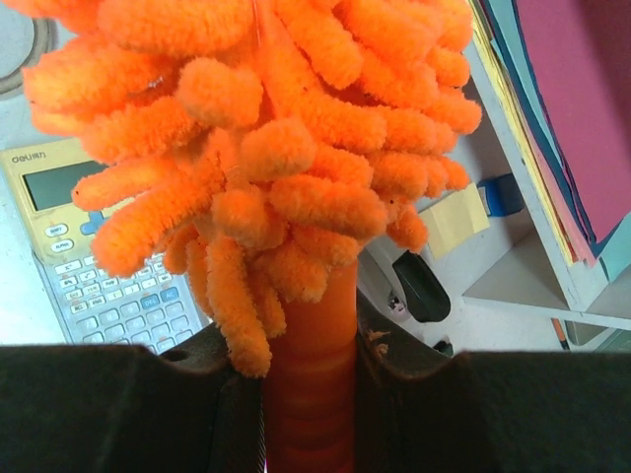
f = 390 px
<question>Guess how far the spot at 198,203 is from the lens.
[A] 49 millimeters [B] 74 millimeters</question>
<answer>[B]</answer>
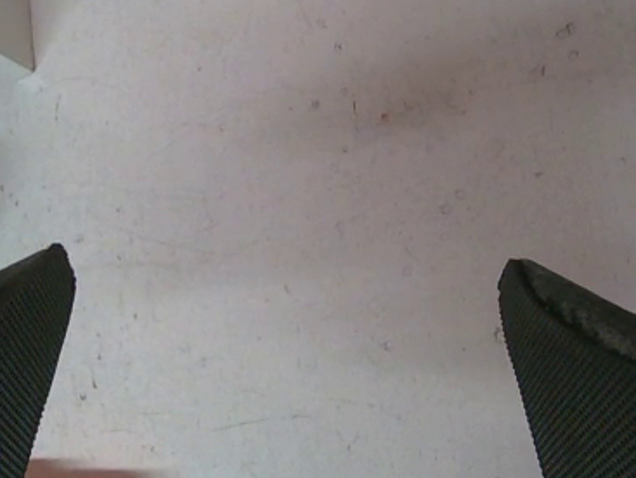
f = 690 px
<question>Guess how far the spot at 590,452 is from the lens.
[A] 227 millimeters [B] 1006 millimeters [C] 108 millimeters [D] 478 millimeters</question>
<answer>[C]</answer>
